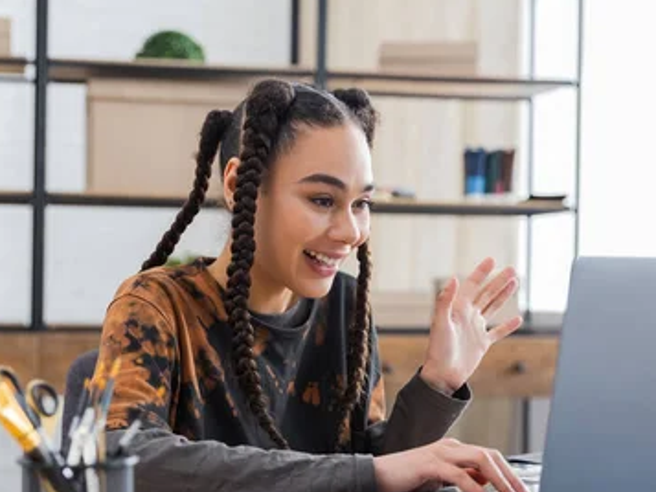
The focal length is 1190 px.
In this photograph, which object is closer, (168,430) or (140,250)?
(168,430)

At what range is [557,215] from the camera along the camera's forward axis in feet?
12.5

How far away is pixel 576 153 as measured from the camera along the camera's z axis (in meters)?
3.50

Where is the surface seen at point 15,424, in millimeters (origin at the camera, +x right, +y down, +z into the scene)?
(-202, 116, 757)

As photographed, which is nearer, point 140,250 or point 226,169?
point 226,169

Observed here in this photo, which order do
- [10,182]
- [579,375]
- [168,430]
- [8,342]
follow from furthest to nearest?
[10,182]
[8,342]
[168,430]
[579,375]

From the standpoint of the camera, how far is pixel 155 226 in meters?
3.98

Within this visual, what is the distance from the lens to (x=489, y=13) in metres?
4.06

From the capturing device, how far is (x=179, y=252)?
3680mm

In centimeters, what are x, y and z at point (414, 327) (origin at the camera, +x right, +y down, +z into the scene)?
(24, 23, 336)

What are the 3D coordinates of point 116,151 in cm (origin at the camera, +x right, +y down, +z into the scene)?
(-57, -26, 322)

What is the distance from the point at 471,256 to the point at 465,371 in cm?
253

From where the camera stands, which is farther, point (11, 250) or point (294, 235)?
point (11, 250)

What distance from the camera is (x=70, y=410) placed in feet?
4.67

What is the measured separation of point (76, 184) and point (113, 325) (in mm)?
2629

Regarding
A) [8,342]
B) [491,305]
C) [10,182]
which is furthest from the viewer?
[10,182]

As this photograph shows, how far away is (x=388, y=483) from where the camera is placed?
111cm

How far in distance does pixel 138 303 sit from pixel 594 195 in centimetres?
255

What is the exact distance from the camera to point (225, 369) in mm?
1492

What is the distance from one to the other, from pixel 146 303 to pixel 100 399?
0.53 metres

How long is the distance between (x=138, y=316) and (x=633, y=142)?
8.12 feet

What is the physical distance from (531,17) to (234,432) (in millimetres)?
2539

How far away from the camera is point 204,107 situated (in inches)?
129
